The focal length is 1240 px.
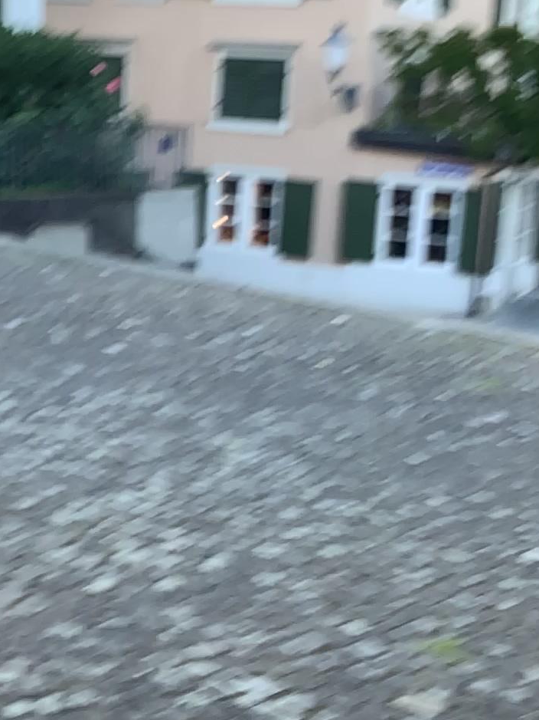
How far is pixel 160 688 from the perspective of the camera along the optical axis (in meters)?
2.94

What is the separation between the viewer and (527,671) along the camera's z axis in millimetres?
3332

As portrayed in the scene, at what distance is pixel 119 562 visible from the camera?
148 inches

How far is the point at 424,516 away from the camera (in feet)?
15.3

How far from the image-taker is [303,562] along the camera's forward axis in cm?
398

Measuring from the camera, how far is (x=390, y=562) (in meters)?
4.08

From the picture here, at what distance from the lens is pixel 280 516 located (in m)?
4.44

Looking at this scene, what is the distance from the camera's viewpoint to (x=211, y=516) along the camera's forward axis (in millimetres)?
4343
